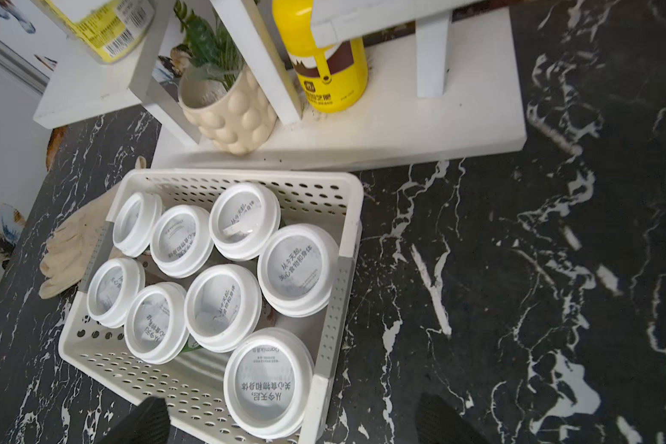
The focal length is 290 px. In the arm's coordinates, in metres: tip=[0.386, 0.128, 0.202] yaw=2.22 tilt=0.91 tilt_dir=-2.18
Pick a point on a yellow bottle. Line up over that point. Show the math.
Yellow bottle: pixel (327, 71)
Spot straight below the gripper: (373, 387)
Gap right in the picture ≈ -0.005 m
Gap up in the picture ≈ 0.265 m
Picture right, in the arm's axes = (cos(yaw), sin(yaw)) = (cos(2.22), sin(2.22)) = (-0.605, 0.797)
Picture up, in the arm's axes = (-sin(yaw), cos(yaw)) = (-0.797, -0.605)
Move = gap right × picture right + gap up × picture up = -0.005 × (-0.605, 0.797) + 0.265 × (-0.797, -0.605) = (-0.208, -0.164) m
Goal = tip + move = (0.386, 0.128) + (-0.208, -0.164) = (0.178, -0.036) m
Distance to move = √((-0.208)² + (-0.164)²) = 0.265 m
Lined up already (within 0.02 m)? 0.265 ≥ 0.02, so no
